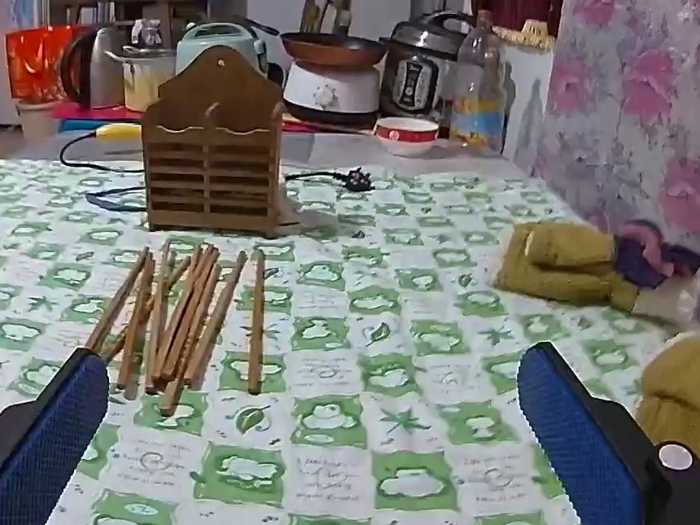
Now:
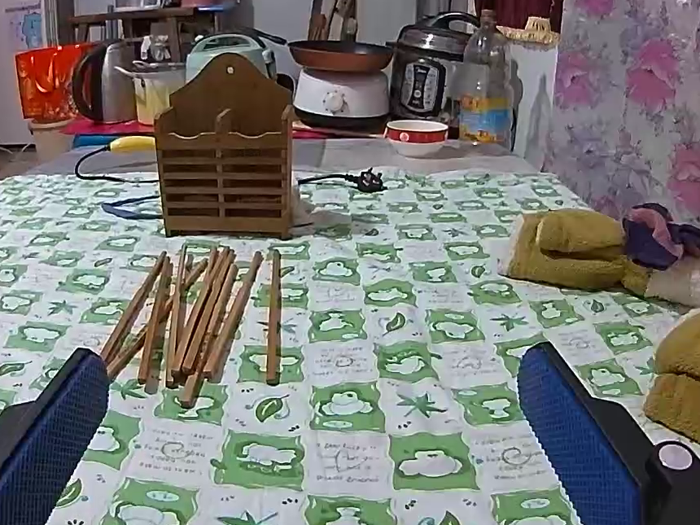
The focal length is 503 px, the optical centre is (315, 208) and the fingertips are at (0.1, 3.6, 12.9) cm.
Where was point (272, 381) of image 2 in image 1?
[253, 390]
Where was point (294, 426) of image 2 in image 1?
[275, 439]
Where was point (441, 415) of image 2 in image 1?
[424, 432]
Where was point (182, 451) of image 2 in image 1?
[161, 462]
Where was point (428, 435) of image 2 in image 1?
[410, 452]
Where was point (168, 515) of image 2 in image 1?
out of view
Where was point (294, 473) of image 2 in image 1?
[274, 489]
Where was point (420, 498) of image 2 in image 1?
[401, 519]
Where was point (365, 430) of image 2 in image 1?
[347, 445]
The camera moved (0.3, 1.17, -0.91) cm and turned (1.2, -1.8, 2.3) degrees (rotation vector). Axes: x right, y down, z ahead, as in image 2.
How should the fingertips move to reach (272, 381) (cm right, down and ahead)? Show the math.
Match in image 1: (253, 390)
Lens distortion: too large to triangulate
Depth ≈ 31.0 cm
Right of the camera ≈ -2.8 cm
Down from the camera ≈ 11.2 cm
Offset = (right, down, depth) - fingertips = (-2.8, 11.2, 31.0) - (0.1, 3.6, 12.9) = (-2.9, 7.6, 18.1) cm
Is that point where the fingertips would close? no
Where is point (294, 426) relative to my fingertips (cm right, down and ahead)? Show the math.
Match in image 1: (275, 439)
Lens distortion: too large to triangulate
Depth ≈ 27.0 cm
Right of the camera ≈ -1.2 cm
Down from the camera ≈ 12.6 cm
Offset = (right, down, depth) - fingertips = (-1.2, 12.6, 27.0) - (0.1, 3.6, 12.9) = (-1.3, 9.0, 14.1) cm
Is that point where the fingertips would close? no
